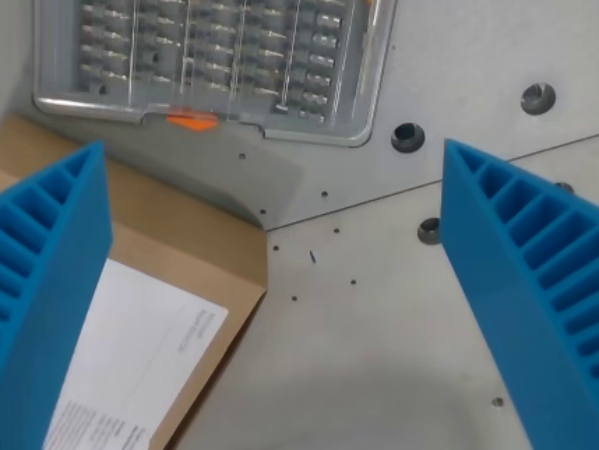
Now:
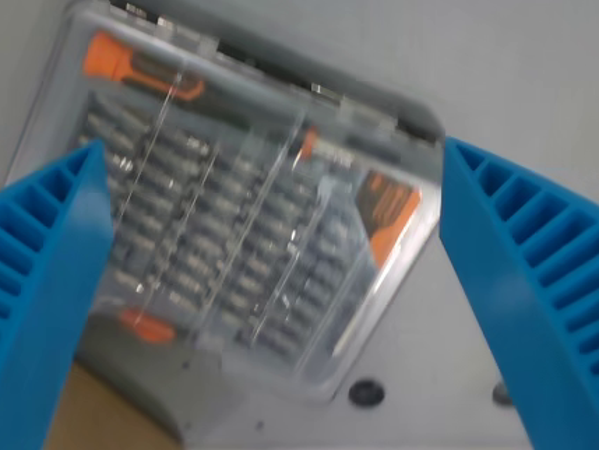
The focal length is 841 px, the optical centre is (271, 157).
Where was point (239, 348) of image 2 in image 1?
[277, 117]
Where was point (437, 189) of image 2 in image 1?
out of view
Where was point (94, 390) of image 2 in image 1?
[171, 195]
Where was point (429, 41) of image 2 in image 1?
out of view
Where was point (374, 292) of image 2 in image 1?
[374, 24]
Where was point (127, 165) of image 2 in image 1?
out of view
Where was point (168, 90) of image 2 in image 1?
out of view
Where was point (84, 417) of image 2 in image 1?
[166, 211]
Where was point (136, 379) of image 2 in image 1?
[205, 181]
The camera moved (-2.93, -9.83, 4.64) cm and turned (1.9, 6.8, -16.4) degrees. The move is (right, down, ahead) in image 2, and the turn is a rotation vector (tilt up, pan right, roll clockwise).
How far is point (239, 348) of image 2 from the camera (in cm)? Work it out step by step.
Same point in image 1: (277, 117)
Lens distortion: small
With the camera's turn undone = (277, 117) rotated by (-1.9, -6.8, 16.4) degrees = (185, 134)
Parallax in y = 134 - 348 = -214 px
Pixels from centre = 134 - 157 = -23 px
Depth = (focal length * move down - pixels from centre * move ahead) / parallax = (841 * (-9.83) - (-23) * 4.64) / (-214) = (-8267.03 - (-106.72)) / (-214) = -8160.31 / (-214) = 38.1 cm
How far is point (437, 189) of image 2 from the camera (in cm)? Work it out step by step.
Same point in image 1: out of view, so can't triangulate
Estimated depth ≈ 34.6 cm
